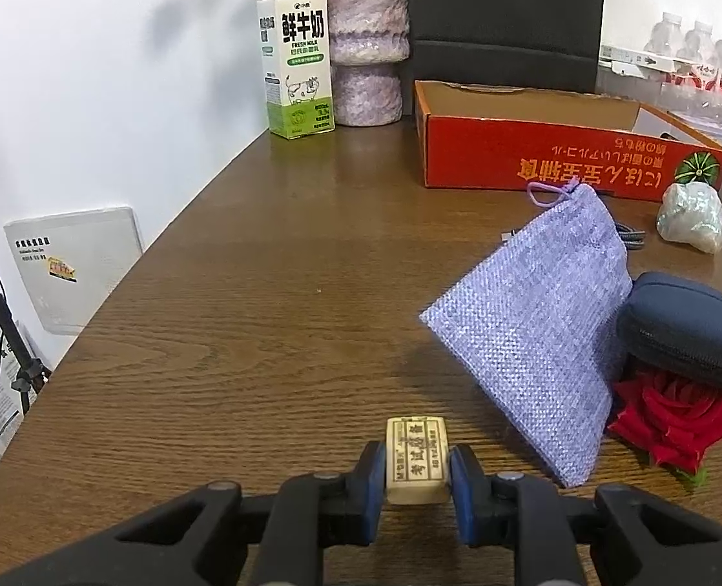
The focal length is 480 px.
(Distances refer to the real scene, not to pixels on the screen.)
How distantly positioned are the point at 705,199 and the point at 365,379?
0.312 meters

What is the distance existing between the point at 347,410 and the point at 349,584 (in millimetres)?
87

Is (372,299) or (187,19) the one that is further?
(187,19)

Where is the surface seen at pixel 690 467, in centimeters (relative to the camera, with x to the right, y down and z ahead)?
(13.9, 7.3, 16.0)

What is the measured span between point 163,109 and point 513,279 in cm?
79.8

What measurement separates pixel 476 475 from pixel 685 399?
0.411ft

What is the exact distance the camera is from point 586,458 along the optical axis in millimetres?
175

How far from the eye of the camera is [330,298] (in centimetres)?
30.0

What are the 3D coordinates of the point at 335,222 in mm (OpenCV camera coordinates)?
(-21, -58, 393)

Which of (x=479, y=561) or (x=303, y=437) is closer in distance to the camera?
(x=479, y=561)

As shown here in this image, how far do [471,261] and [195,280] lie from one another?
196 mm

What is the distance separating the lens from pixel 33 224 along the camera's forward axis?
3.062ft

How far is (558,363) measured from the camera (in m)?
0.186

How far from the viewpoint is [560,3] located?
515mm

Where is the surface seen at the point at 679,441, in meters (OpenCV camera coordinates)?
(0.132, 0.060, 0.162)

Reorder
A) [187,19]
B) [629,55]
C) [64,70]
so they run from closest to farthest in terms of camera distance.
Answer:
[629,55]
[187,19]
[64,70]

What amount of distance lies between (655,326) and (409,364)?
124 millimetres

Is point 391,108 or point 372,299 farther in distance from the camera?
point 391,108

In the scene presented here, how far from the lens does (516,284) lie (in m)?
0.195

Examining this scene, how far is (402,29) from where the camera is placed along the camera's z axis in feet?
1.915

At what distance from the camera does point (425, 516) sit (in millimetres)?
171

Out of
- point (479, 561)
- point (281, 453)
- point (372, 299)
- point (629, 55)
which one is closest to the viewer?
point (479, 561)

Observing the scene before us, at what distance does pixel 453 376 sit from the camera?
0.236m
